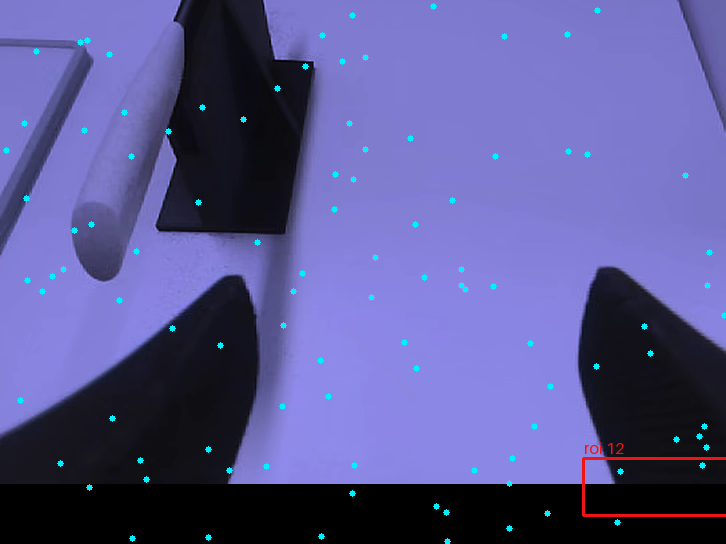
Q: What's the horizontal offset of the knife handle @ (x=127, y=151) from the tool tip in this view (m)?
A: 0.111 left
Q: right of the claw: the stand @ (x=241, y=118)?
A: no
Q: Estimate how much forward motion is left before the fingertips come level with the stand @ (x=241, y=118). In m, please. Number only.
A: 0.287
